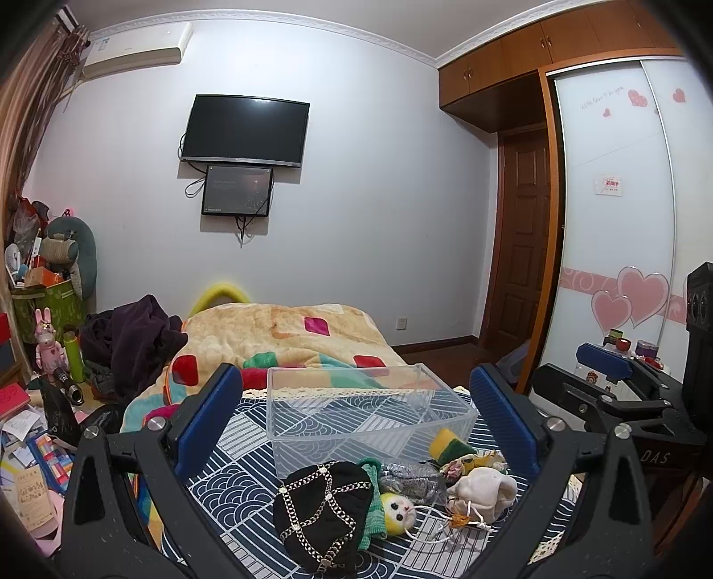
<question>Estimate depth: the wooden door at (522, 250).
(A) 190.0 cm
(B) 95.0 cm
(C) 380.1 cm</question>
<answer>A</answer>
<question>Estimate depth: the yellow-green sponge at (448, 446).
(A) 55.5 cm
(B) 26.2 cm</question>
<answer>B</answer>
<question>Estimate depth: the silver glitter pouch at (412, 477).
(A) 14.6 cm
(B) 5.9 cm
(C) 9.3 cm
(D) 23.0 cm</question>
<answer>D</answer>
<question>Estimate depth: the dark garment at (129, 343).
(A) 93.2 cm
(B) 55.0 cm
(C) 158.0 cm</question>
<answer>B</answer>
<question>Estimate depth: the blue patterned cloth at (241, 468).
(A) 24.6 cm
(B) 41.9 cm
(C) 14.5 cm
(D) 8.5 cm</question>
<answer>A</answer>
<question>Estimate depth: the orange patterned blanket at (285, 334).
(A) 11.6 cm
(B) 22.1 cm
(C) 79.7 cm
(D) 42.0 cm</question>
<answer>C</answer>
